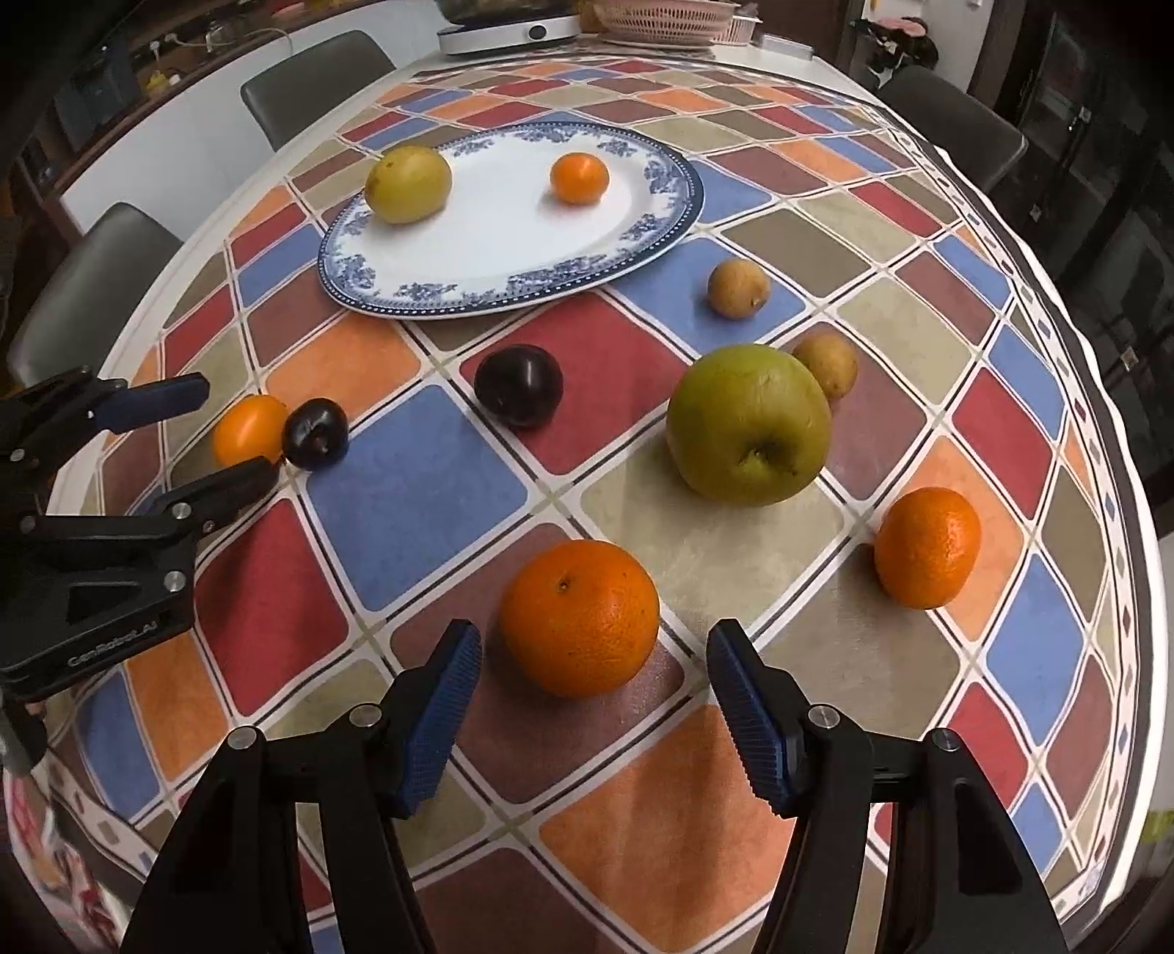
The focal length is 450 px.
the large orange breadth ... 3.9 centimetres
the green apple depth ... 11.0 centimetres
straight-line distance the blue-rimmed white plate at (661, 221) to the green apple at (749, 424) ... 13.9 centimetres
the large orange camera range ... 10.1 centimetres
